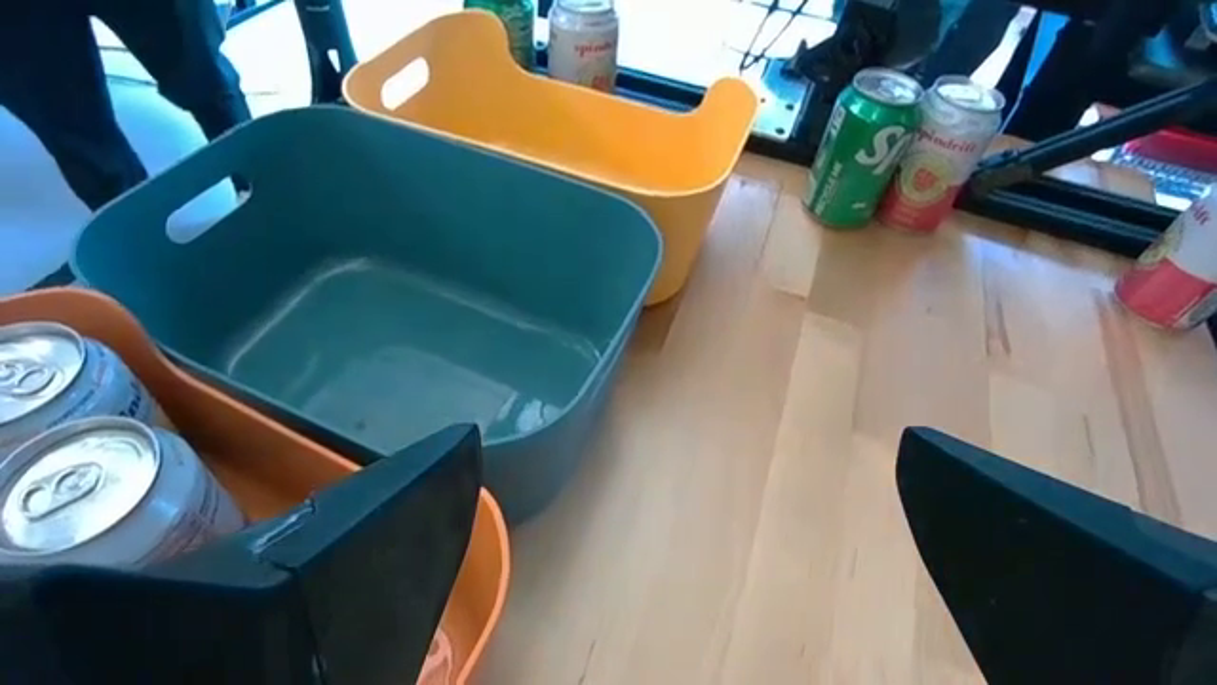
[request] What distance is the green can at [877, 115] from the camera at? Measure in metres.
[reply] 0.476 metres from the camera.
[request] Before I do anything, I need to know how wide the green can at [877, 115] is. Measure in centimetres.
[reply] My estimate is 6.2 centimetres.
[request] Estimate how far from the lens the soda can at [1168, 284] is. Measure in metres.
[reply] It's roughly 0.483 metres from the lens.
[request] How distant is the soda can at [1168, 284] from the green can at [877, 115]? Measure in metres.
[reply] About 0.269 metres, straight-line.
